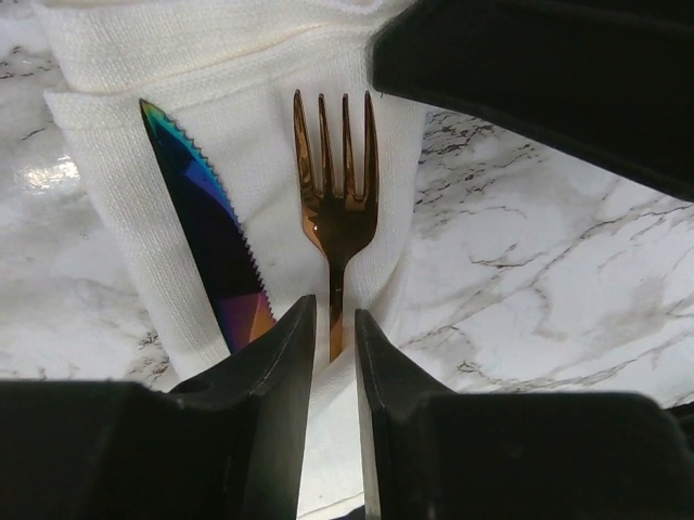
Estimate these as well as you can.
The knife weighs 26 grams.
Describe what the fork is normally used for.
A fork is normally used for picking up and eating food.
The cream napkin at x=272, y=65 and the purple-blue serrated utensil at x=207, y=232: distance? Answer in inches. Digits only.
2.0
What depth does the camera see the copper-gold fork at x=337, y=207 at? Answer in inches. Digits only.
5.2
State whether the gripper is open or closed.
Slightly open
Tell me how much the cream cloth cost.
I can't tell the price of the cream cloth from the photo.
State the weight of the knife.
The knife weighs 26 grams.
